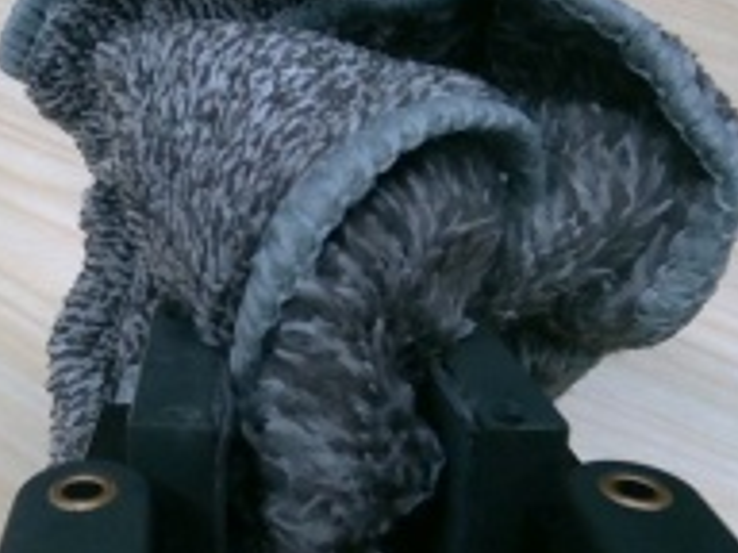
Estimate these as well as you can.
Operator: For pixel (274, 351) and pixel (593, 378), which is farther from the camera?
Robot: Pixel (593, 378).
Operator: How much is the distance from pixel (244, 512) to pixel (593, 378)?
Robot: Roughly 13.3 centimeters.
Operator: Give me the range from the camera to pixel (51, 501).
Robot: Roughly 6.4 centimeters.
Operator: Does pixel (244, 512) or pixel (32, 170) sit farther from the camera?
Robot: Pixel (32, 170).
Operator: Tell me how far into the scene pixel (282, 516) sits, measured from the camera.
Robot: Roughly 7.6 centimeters.
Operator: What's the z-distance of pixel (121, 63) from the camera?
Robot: Roughly 9.9 centimeters.
